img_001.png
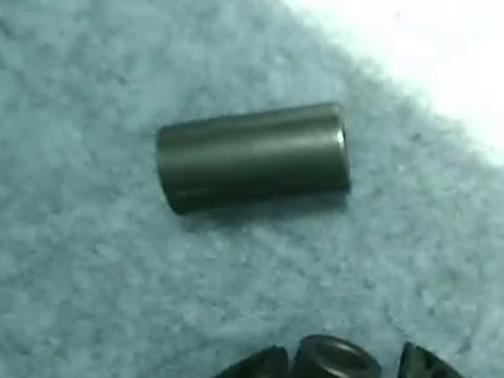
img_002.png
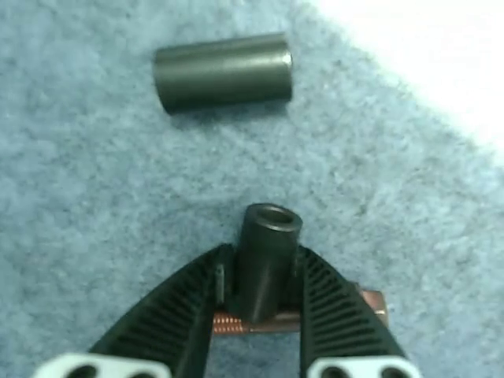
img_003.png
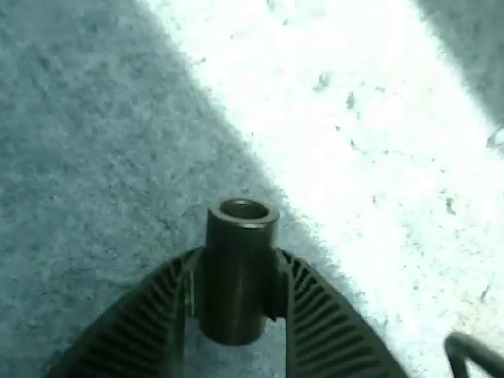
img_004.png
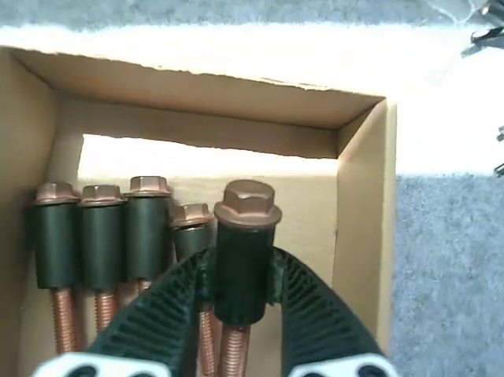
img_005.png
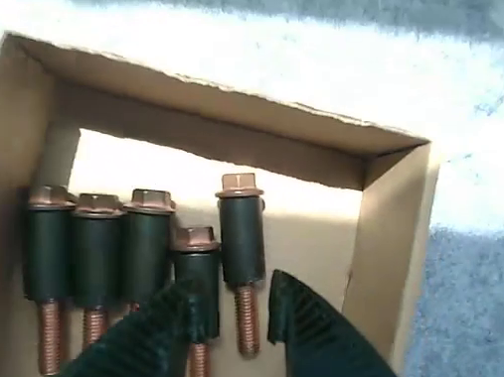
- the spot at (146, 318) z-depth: 104 millimetres
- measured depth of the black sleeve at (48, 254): 169 millimetres
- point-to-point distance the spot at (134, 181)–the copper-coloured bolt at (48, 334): 70 millimetres
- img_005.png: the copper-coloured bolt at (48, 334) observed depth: 174 millimetres
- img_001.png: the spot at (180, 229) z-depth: 138 millimetres
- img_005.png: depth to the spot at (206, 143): 197 millimetres
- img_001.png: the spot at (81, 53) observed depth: 136 millimetres
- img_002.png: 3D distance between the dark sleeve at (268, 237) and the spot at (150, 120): 51 millimetres
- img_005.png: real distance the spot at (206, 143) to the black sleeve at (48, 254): 78 millimetres
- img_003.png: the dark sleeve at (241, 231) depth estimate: 111 millimetres
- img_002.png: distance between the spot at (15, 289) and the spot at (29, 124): 63 millimetres
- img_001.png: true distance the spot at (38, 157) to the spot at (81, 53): 23 millimetres
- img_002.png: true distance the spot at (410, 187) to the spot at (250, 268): 56 millimetres
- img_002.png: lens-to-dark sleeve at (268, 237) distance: 100 millimetres
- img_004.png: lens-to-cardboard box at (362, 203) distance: 155 millimetres
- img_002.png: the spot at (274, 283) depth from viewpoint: 107 millimetres
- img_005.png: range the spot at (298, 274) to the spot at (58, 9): 155 millimetres
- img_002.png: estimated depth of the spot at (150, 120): 108 millimetres
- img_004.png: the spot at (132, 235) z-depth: 157 millimetres
